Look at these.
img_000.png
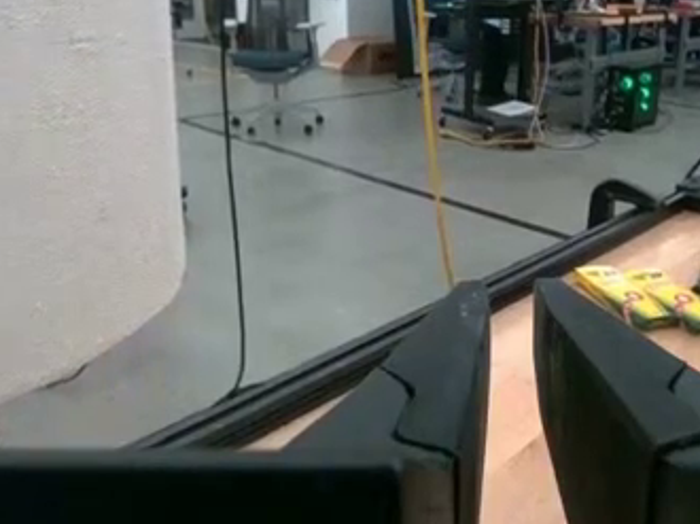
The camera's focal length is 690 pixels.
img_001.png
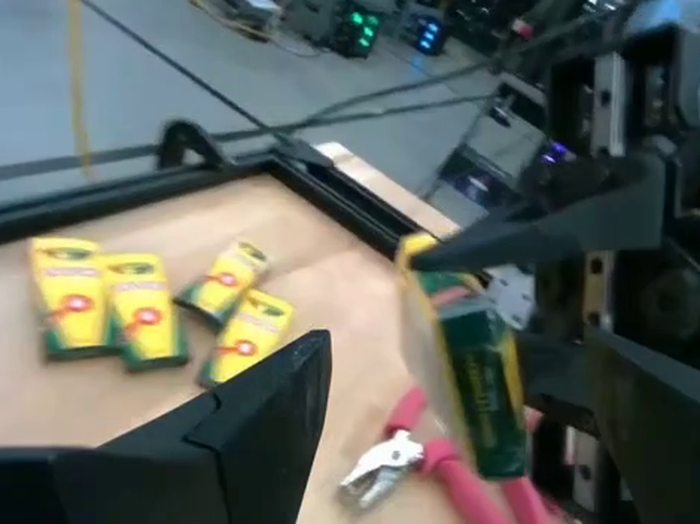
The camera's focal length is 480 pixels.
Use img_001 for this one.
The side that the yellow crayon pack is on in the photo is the left.
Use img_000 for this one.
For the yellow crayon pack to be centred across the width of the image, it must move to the left.
